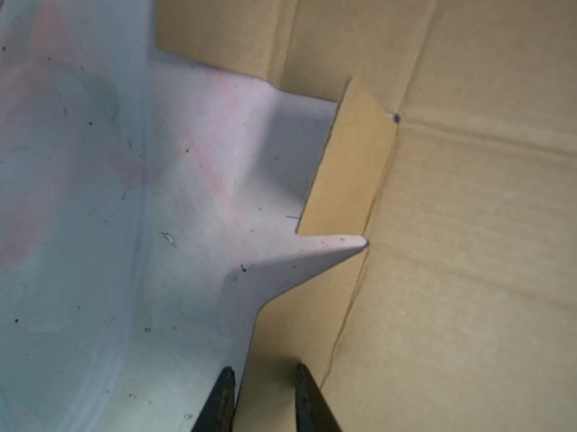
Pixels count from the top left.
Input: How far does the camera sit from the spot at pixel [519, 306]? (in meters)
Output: 0.088 m or so.
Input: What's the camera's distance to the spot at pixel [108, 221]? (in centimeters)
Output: Roughly 10.6 cm from the viewpoint.
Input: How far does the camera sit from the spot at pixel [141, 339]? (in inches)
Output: Maybe 4.4 in.
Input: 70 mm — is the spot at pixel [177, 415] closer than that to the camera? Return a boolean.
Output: false
